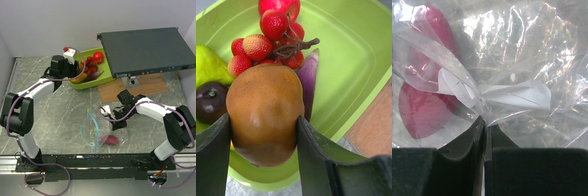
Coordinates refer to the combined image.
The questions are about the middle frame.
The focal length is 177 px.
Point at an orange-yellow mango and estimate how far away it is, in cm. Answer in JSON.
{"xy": [264, 110], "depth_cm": 11.9}
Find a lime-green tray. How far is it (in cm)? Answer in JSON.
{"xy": [362, 53], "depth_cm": 34.6}
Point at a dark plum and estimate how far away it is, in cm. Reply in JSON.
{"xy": [209, 101], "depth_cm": 24.8}
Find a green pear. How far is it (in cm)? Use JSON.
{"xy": [201, 65], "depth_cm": 26.2}
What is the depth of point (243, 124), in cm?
12.1
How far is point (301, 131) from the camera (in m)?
0.117
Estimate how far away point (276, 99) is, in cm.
12.3
